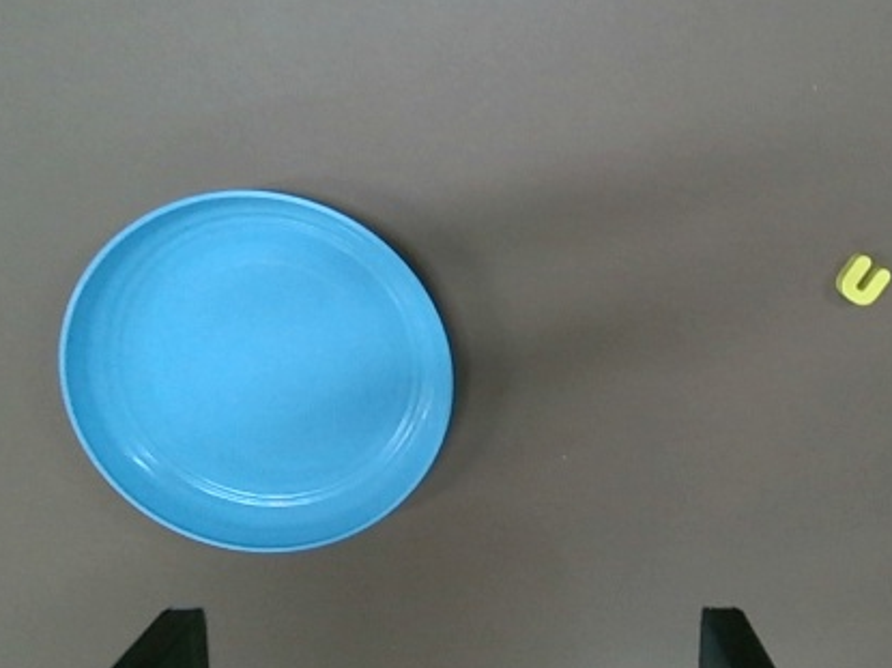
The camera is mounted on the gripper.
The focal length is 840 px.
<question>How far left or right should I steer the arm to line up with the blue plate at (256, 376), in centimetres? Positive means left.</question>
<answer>12.6</answer>
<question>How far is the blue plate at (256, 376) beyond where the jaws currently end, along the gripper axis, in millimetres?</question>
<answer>283</answer>
